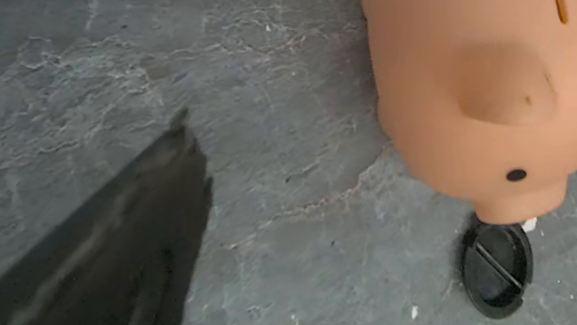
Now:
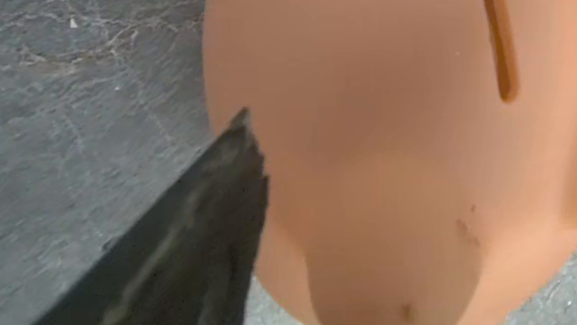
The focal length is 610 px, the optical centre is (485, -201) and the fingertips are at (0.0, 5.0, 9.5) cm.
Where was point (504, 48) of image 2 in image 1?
out of view
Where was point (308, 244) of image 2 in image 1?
[465, 86]
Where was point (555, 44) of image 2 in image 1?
out of view
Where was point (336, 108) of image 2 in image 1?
[473, 20]
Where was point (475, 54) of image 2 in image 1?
out of view
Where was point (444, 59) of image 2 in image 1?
out of view
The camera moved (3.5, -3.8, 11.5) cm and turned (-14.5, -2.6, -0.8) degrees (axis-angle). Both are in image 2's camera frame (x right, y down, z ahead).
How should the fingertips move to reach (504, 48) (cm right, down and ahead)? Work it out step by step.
Match in image 1: out of view, so can't triangulate
Estimated depth ≈ 12.7 cm
Right of the camera ≈ 0.4 cm
Down from the camera ≈ 4.8 cm
Offset = (right, down, depth) - fingertips = (0.4, 4.8, 12.7) - (0.0, 5.0, 9.5) = (0.4, -0.2, 3.2) cm
Between the fingers? no
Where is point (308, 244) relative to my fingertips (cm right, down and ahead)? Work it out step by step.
Match in image 1: (465, 86)
Lens distortion: small
With the camera's turn undone = (465, 86) rotated by (14.5, 2.6, 0.8) degrees = (491, -86)
Parallax in y = -86 - 244 = -330 px
Pixels from centre = -86 - (-201) = 115 px
Depth = (focal length * move down - pixels from centre * move ahead) / parallax = (610 * (-3.8) - 115 * 11.5) / (-330) = (-2318 - 1322.5) / (-330) = -3640.5 / (-330) = 11.0 cm
Right of the camera ≈ -3.2 cm
Down from the camera ≈ 7.5 cm
Offset = (right, down, depth) - fingertips = (-3.2, 7.5, 11.0) - (0.0, 5.0, 9.5) = (-3.2, 2.5, 1.5) cm
Between the fingers? no
